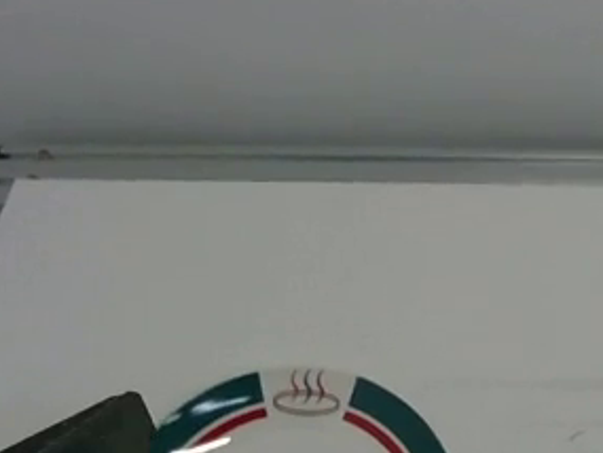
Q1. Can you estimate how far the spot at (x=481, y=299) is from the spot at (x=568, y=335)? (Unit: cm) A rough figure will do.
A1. ~7 centimeters

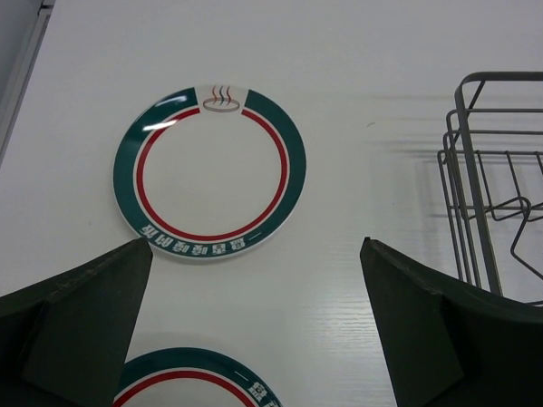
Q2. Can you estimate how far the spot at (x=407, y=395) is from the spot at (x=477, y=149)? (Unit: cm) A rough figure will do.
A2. ~36 centimeters

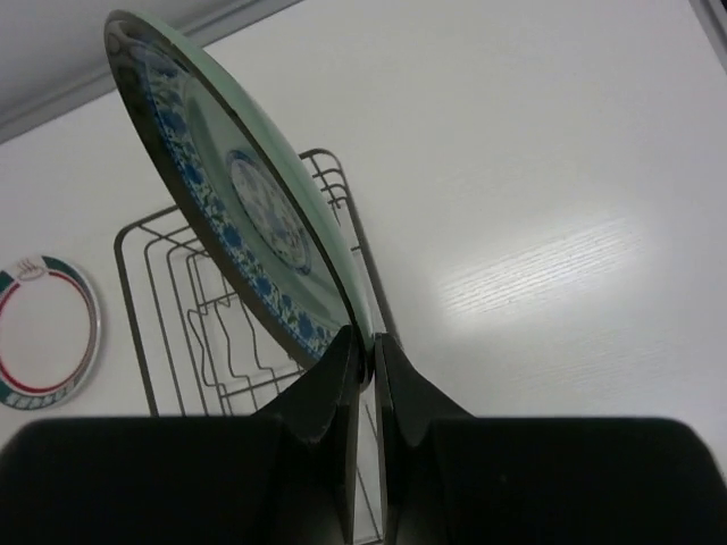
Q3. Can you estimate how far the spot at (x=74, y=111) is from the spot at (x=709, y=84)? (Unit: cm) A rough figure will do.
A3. ~79 centimeters

